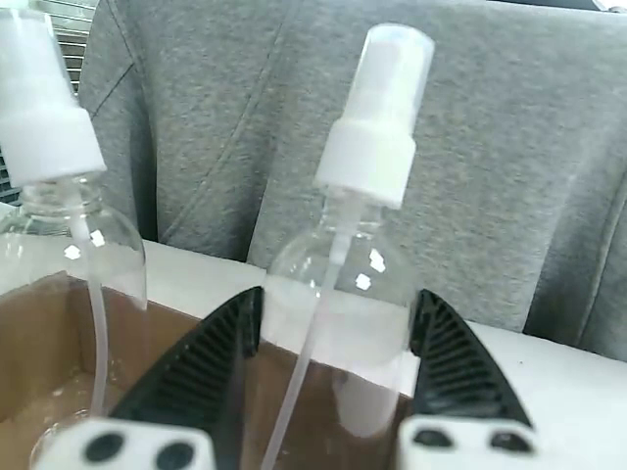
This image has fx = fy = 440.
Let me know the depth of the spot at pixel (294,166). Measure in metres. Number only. 0.290
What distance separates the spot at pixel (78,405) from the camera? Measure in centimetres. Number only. 18.8
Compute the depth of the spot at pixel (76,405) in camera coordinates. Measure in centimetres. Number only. 18.7
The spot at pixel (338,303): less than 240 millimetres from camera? yes
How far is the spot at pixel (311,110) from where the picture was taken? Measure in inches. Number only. 10.7
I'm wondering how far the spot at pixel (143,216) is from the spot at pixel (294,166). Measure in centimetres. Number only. 17.6
